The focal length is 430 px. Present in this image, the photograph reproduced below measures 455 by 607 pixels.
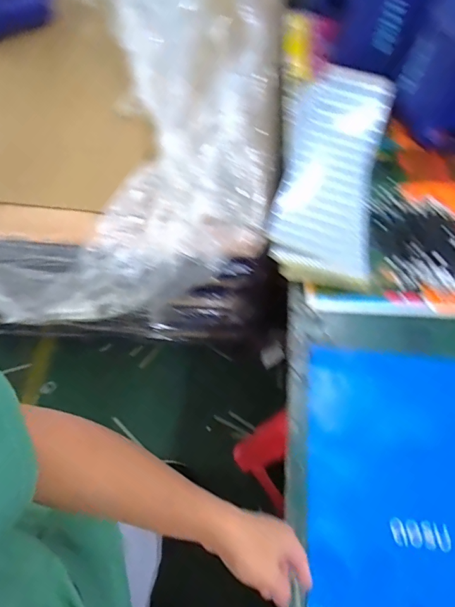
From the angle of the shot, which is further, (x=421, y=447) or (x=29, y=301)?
(x=29, y=301)

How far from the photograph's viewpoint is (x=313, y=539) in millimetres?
578

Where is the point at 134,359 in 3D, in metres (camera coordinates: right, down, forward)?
(-0.292, 0.176, 1.362)

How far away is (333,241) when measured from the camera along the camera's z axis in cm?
73.2

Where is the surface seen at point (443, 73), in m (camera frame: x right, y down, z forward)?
(0.362, -0.385, 0.724)

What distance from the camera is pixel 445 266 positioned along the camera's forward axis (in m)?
0.677

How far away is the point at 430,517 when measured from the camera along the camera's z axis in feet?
1.796

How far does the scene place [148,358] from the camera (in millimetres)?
1362

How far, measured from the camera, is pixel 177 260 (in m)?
0.786

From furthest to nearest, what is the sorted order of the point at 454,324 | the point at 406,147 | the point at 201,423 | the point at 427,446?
the point at 201,423 > the point at 406,147 > the point at 454,324 > the point at 427,446

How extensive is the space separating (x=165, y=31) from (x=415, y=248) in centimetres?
69.0

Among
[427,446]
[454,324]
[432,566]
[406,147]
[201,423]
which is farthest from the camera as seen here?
[201,423]

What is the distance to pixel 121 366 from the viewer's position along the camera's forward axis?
1357mm

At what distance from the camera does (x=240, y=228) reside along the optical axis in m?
0.819

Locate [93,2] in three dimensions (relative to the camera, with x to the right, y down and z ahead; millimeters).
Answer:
(-301, -678, 973)

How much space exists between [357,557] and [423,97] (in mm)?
758

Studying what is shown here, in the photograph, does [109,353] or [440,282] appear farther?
[109,353]

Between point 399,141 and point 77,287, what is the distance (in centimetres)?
68.3

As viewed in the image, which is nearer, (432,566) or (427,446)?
(432,566)

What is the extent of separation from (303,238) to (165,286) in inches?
11.17

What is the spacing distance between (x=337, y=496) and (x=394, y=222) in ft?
1.484

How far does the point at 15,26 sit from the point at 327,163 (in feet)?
2.702

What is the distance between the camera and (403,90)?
81.4 cm
